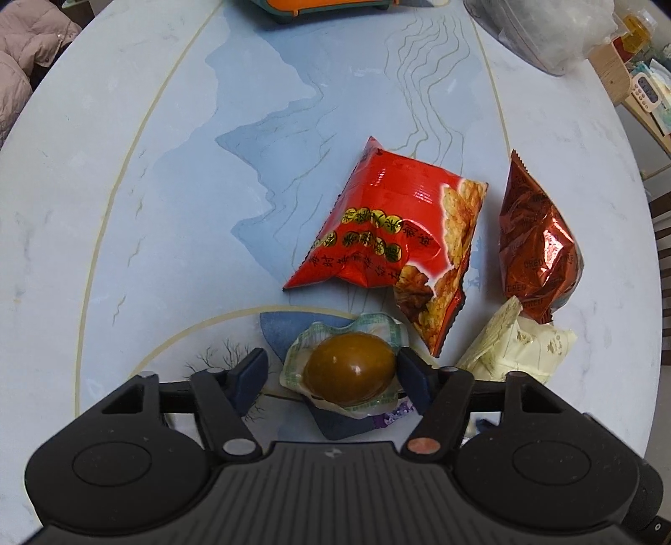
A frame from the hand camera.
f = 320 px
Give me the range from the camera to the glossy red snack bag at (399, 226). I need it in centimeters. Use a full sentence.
In this image, the depth of the glossy red snack bag at (399, 226) is roughly 12.6 centimeters.

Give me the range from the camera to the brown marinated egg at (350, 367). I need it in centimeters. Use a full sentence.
In this image, the depth of the brown marinated egg at (350, 367) is roughly 13.3 centimeters.

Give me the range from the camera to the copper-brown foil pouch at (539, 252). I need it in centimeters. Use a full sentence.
In this image, the depth of the copper-brown foil pouch at (539, 252) is roughly 14.8 centimeters.

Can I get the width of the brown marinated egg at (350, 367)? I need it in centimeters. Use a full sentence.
The true width of the brown marinated egg at (350, 367) is 3.8 centimeters.

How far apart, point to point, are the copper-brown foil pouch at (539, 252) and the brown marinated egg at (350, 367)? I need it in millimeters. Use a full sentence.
The 3D distance between the copper-brown foil pouch at (539, 252) and the brown marinated egg at (350, 367) comes to 121 millimeters.

